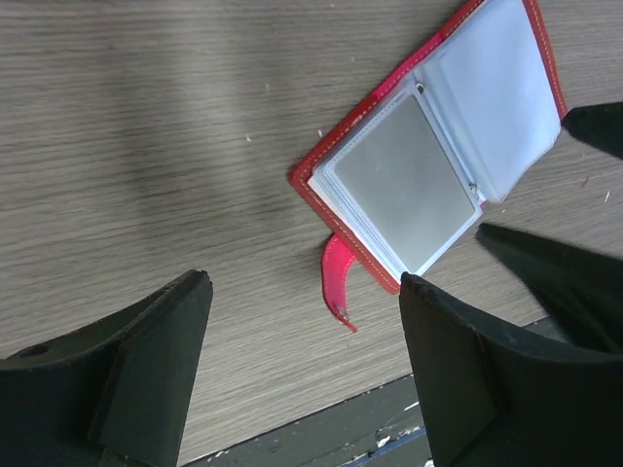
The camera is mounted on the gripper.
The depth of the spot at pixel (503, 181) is 22.4cm.
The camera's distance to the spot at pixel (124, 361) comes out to 7.9cm.
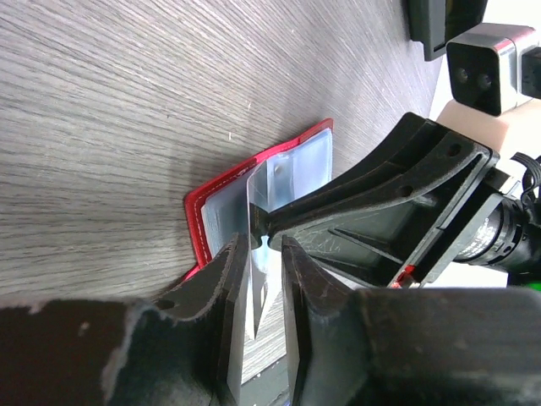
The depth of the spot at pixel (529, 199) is 21.8cm.
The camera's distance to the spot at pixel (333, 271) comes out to 20.1cm.
